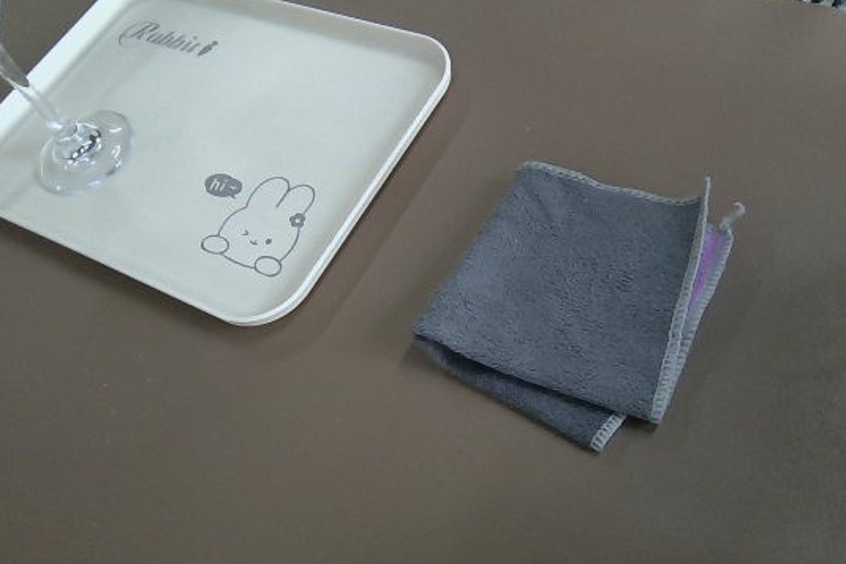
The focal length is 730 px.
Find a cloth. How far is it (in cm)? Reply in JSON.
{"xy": [576, 296], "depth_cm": 36.2}
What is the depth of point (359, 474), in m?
0.351
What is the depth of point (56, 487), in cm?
38.0
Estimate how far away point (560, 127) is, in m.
0.424
